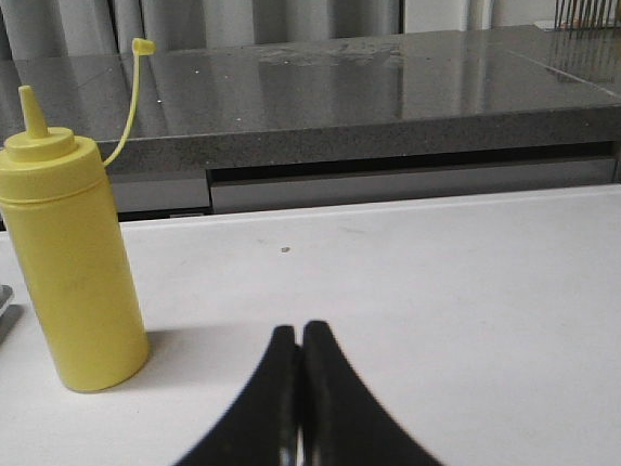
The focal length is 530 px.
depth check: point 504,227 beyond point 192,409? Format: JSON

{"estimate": true}

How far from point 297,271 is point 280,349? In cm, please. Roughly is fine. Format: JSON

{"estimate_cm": 39}

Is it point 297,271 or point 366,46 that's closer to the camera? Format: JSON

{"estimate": "point 297,271"}

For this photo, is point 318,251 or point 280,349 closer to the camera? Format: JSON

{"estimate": "point 280,349"}

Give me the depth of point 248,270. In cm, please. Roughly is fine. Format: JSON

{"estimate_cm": 49}

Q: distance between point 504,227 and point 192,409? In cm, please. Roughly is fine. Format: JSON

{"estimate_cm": 35}

